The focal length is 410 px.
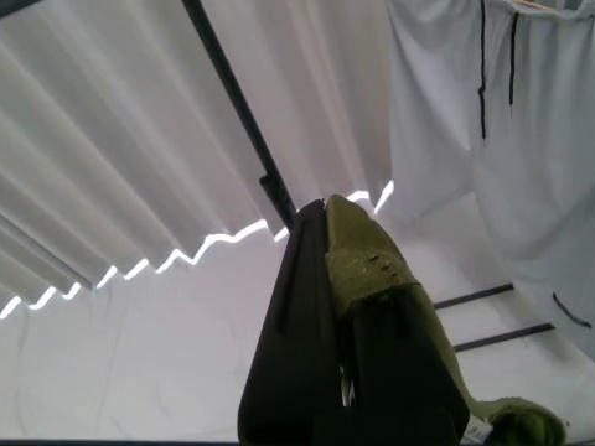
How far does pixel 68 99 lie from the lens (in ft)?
3.915

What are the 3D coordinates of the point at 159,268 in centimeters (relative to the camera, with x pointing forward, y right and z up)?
(173.2, -59.6, -19.7)

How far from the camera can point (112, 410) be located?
1.381 meters

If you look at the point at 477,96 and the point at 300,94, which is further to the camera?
the point at 300,94

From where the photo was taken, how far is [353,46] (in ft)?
3.989

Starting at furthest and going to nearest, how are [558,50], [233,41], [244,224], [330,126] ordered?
[244,224]
[330,126]
[233,41]
[558,50]

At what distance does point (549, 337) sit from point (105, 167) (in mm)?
1461

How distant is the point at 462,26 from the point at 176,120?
0.971 m

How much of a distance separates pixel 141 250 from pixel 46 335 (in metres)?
0.562

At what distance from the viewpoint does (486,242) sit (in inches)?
52.27

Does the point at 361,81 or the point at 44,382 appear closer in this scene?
the point at 361,81

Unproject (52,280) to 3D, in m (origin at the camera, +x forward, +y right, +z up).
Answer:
(1.770, -1.092, -0.258)

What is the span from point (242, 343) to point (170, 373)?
0.916 ft

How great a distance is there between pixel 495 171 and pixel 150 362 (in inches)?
51.27

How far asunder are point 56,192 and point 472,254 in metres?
1.463

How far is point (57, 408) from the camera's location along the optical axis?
145.6 centimetres

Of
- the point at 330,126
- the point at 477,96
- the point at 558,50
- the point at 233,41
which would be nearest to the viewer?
the point at 558,50

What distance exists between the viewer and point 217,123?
1326 millimetres

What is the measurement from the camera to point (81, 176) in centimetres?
139.1

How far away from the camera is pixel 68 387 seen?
4.915 feet

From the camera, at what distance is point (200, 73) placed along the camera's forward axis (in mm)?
1212

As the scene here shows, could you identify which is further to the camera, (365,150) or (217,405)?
(365,150)

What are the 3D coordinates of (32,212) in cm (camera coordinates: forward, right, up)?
(148.4, -99.0, 3.9)
